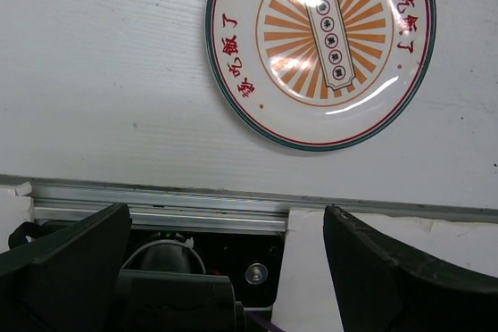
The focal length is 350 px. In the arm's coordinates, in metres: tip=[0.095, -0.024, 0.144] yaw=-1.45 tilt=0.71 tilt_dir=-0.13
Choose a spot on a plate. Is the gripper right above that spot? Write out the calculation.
Plate: pixel (319, 43)
Where the gripper would land: (197, 160)
Error right in the picture ≈ 0.096 m
Error up in the picture ≈ 0.090 m
Picture right, in the arm's axes = (cos(yaw), sin(yaw)) = (cos(-1.45), sin(-1.45)) = (0.121, -0.993)
Picture up, in the arm's axes = (-sin(yaw), cos(yaw)) = (0.993, 0.121)
Move = error right × picture right + error up × picture up = 0.096 × (0.121, -0.993) + 0.090 × (0.993, 0.121) = (0.101, -0.084) m
New position = tip + move = (0.095, -0.024) + (0.101, -0.084) = (0.196, -0.108) m
Length of the move = √(0.101² + (-0.084)²) = 0.131 m
Lined up (within 0.02 m)? 0.131 ≥ 0.02, so no
